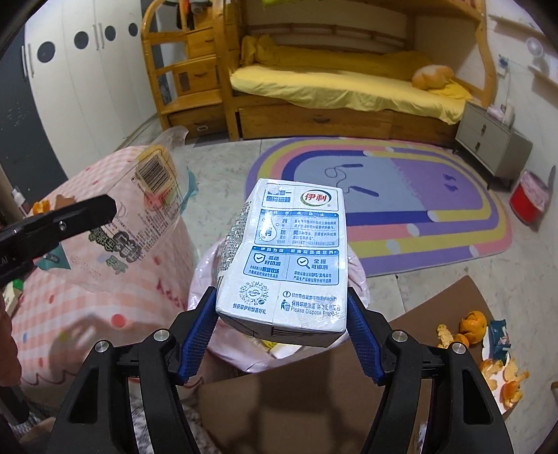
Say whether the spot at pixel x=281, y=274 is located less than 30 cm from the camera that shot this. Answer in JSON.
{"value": true}

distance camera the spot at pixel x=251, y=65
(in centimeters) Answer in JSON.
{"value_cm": 150.7}

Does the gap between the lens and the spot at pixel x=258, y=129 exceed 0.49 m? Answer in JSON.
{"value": true}

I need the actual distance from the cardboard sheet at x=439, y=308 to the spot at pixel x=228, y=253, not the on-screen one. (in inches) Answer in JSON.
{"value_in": 12.5}

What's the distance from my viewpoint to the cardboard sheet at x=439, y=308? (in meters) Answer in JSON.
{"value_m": 0.254}

